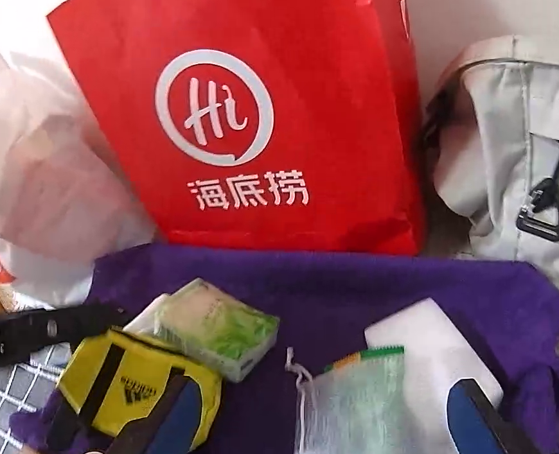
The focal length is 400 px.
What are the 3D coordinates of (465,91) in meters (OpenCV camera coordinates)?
(0.119, -0.093, 0.231)

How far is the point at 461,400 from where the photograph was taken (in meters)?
0.093

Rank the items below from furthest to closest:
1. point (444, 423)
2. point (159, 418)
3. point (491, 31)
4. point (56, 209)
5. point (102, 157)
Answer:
point (102, 157) → point (56, 209) → point (491, 31) → point (444, 423) → point (159, 418)

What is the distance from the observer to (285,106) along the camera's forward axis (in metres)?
0.231

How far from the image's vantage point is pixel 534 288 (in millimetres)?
207

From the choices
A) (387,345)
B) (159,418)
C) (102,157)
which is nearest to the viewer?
(159,418)

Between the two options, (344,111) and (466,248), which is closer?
(344,111)

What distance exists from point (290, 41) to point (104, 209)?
236 mm

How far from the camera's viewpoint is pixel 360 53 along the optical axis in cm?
19.8

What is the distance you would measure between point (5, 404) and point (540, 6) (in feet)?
2.012

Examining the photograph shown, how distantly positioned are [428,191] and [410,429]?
0.640 feet

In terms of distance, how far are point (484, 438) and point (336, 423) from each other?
0.135m

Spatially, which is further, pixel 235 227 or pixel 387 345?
pixel 235 227

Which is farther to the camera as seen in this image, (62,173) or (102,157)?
(102,157)

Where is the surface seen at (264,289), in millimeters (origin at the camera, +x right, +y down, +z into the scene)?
(-12, 49, 309)

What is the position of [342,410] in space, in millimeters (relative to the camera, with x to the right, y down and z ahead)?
(34, 100, 200)

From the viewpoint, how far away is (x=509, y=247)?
9.07 inches

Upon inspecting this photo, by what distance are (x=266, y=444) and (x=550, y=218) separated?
22.7cm

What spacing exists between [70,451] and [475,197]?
32.7cm

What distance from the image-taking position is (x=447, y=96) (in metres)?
0.263

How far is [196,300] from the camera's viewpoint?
272mm

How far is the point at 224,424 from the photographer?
235 mm

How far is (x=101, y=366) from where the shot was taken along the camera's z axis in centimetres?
23.2
